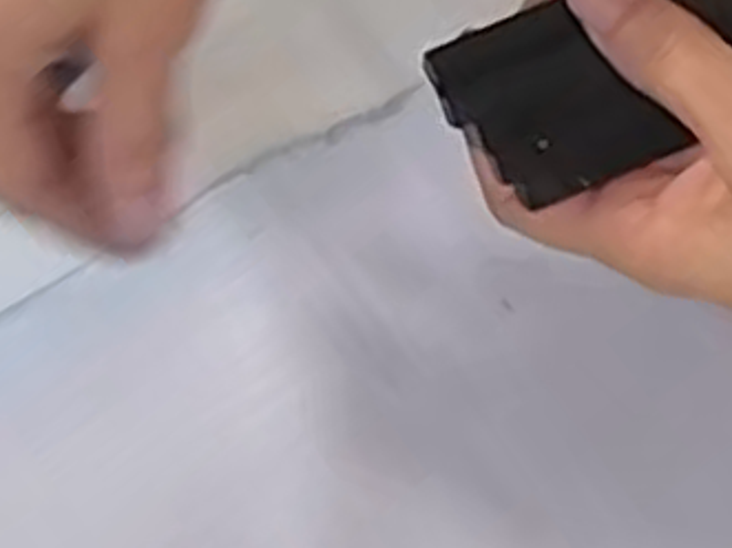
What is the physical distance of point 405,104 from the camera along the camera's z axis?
1.366 feet

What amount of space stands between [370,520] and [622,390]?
8.1cm

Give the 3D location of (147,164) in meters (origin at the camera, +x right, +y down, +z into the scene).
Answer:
(-0.048, -0.024, 0.301)

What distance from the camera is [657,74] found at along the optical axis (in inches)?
11.82

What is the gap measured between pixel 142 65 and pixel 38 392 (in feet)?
0.460

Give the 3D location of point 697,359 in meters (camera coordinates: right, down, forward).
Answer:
(0.095, 0.024, 0.408)

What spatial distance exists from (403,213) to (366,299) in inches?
1.11

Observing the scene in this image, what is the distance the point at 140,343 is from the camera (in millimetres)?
395

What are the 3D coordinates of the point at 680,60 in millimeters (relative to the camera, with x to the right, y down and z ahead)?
(67, -46, 298)

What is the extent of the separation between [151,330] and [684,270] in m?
0.159

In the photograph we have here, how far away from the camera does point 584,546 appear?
1.291 ft

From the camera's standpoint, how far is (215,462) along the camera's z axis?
1.277 feet

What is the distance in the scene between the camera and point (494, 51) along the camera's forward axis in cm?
31.8

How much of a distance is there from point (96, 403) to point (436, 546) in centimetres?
10.2

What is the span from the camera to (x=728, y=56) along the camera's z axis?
0.971 ft

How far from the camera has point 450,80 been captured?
1.041 ft

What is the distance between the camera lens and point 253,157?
0.408m

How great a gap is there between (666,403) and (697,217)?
113mm
